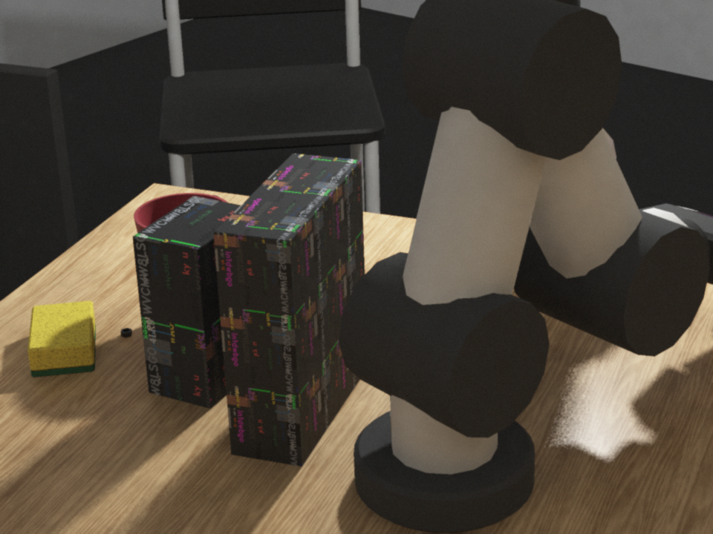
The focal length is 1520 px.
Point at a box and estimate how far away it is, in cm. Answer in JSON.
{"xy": [183, 302], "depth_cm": 124.7}
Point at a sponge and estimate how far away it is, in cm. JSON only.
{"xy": [62, 339], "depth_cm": 134.2}
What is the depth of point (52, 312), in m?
1.388
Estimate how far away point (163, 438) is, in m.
1.244
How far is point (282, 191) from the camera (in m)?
1.195
